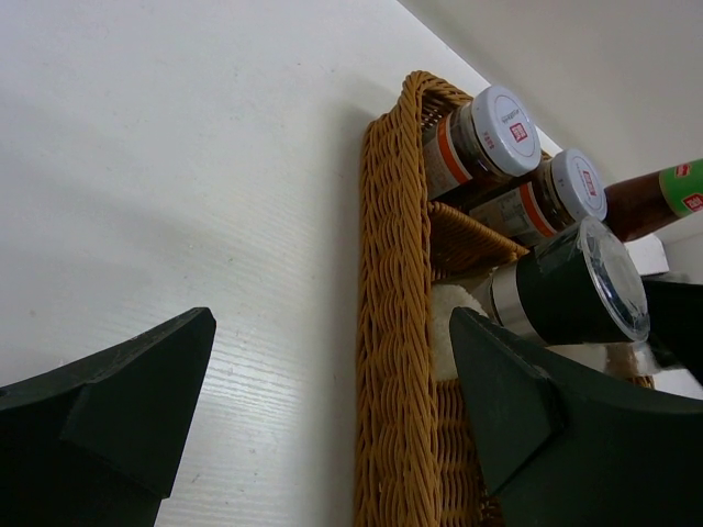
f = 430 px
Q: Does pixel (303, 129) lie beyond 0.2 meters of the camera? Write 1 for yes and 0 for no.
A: 1
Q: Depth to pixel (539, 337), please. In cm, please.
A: approx. 21.1 centimeters
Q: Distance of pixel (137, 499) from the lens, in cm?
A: approx. 9.6 centimeters
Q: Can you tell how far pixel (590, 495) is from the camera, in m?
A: approx. 0.067 meters
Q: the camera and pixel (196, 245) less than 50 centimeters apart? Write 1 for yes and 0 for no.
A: 1
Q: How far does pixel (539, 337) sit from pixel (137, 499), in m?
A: approx. 0.185 meters
